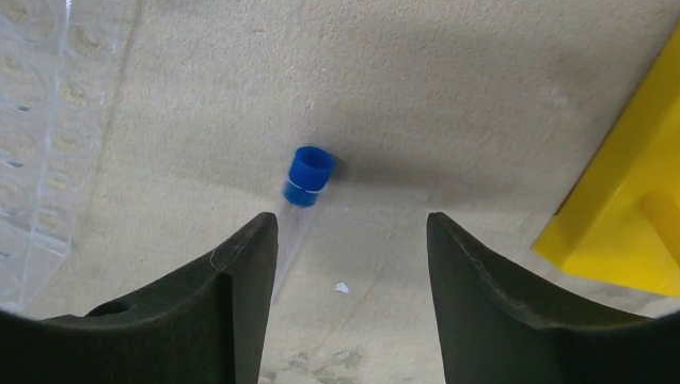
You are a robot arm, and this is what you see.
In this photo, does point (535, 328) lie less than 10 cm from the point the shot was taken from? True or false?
true

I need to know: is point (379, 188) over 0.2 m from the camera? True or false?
false

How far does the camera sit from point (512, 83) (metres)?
0.129 m

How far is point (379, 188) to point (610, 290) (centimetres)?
9.9 cm

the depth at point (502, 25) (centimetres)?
11.9 cm

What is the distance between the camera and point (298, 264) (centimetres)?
18.0 cm

